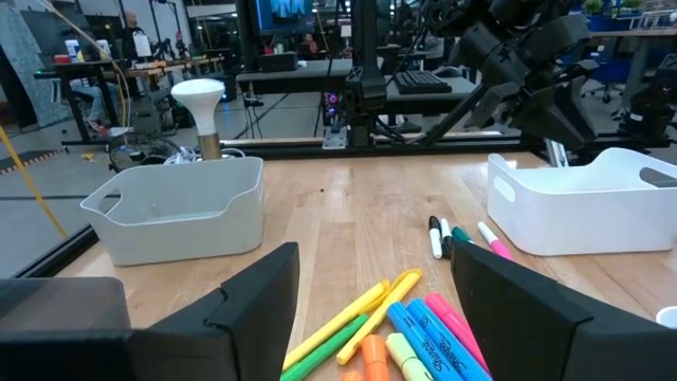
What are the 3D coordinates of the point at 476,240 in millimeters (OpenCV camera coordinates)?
(169, 59, 428)

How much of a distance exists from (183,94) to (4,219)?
8.950 ft

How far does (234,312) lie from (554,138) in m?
0.434

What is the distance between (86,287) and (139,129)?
3.871m

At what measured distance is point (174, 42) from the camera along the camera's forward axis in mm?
3906

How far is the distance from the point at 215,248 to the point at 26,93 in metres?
4.762

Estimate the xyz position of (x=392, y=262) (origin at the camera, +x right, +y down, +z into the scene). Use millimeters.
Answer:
(59, 79, 394)

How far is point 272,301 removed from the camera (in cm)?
7.7

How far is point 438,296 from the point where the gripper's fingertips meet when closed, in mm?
232

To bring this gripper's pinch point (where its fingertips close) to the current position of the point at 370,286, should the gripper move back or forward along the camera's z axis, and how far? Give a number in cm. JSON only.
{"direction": "forward", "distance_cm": 24.9}

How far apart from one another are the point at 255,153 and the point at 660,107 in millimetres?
839

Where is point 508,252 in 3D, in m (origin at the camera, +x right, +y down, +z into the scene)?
(0.191, 0.067, 0.391)

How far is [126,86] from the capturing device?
126.12 inches

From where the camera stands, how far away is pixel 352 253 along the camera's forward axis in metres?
0.415

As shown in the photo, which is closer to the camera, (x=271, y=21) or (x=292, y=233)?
(x=292, y=233)

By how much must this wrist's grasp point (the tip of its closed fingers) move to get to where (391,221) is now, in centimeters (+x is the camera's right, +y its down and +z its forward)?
(6.1, 2.0, 37.4)

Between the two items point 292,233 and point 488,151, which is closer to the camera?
point 292,233

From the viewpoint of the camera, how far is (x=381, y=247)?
42.5 centimetres

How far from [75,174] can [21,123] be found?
1.532 meters

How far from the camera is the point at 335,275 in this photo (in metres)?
0.378

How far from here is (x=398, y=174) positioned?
65.5 centimetres

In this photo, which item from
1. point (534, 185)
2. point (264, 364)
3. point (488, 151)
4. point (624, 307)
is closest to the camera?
point (264, 364)

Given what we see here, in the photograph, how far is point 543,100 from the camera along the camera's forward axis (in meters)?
0.380

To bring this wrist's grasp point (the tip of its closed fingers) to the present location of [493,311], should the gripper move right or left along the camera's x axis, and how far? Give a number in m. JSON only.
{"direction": "right", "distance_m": 0.026}

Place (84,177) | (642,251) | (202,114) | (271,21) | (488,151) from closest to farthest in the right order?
(642,251), (202,114), (488,151), (271,21), (84,177)

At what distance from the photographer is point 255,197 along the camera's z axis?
1.317 ft

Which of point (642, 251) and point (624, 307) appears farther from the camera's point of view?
point (642, 251)
